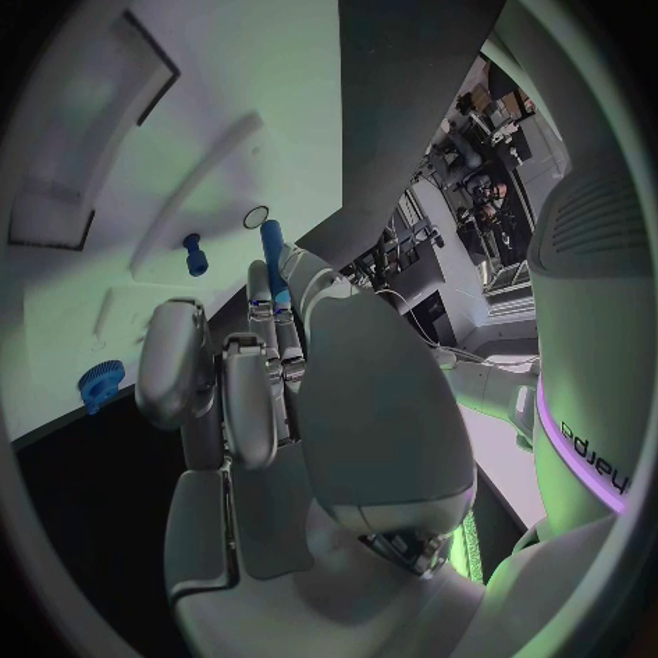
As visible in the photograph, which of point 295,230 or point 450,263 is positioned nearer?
point 295,230

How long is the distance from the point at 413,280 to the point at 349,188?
1.362 m

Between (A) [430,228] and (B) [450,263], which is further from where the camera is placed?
(B) [450,263]

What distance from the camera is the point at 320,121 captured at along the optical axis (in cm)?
9.2

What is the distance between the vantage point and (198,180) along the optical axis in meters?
0.070

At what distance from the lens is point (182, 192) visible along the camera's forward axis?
69 mm

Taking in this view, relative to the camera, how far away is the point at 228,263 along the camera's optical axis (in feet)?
0.532

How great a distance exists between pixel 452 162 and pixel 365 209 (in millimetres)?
2576

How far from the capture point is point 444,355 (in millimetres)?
407

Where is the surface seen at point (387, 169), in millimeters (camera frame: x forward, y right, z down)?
(202, 76, -165)

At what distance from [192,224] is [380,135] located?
0.553 ft

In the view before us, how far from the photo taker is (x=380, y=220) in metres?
0.399

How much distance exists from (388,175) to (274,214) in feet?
0.580

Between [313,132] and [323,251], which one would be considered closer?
[313,132]

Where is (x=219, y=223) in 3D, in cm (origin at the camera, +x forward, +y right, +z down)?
(10.7, -7.5, -5.8)

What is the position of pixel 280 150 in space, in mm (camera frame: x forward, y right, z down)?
(94, -30, -89)

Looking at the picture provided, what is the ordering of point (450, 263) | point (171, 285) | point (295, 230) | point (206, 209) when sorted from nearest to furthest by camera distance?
1. point (206, 209)
2. point (171, 285)
3. point (295, 230)
4. point (450, 263)

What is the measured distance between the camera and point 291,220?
17.7 centimetres

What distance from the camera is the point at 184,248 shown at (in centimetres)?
10.0

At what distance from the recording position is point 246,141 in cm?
7.1

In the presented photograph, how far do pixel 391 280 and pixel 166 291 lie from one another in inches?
57.78

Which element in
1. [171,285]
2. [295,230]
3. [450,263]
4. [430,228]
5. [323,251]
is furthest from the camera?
[450,263]

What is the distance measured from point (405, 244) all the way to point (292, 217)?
4.765 feet
